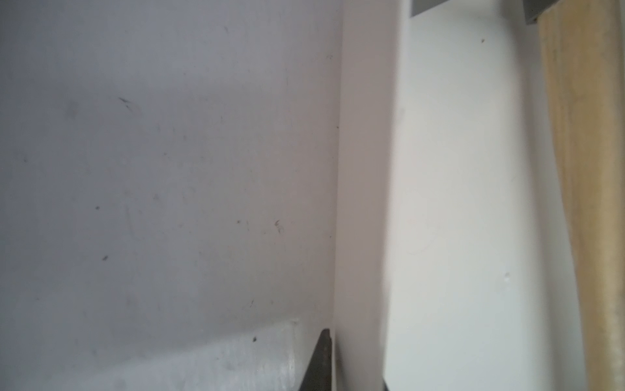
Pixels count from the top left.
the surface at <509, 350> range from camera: 5 in
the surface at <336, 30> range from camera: 4 in
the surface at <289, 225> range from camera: 4 in
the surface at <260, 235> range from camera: 4 in
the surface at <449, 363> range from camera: 5 in
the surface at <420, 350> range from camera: 5 in
